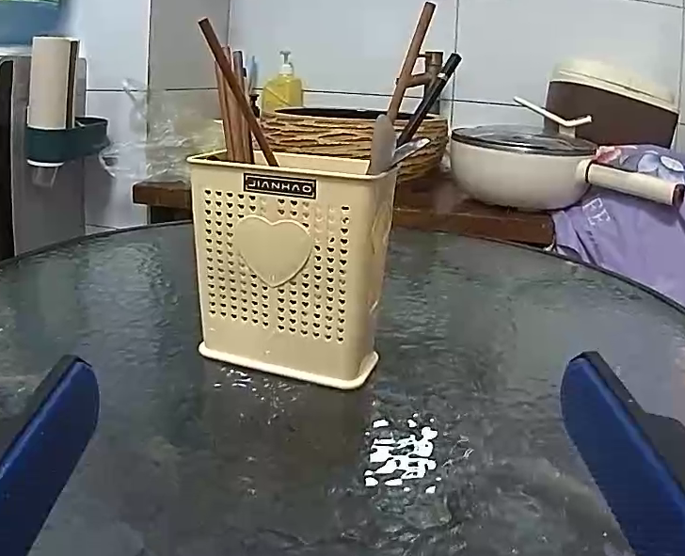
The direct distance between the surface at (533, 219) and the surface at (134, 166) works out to 76.0 cm.
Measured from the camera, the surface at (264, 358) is 43.1 cm away.
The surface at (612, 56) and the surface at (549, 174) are 56.2 cm apart.
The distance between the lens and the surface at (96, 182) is 116.2 cm.
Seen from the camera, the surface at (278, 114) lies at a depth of 105.5 cm.
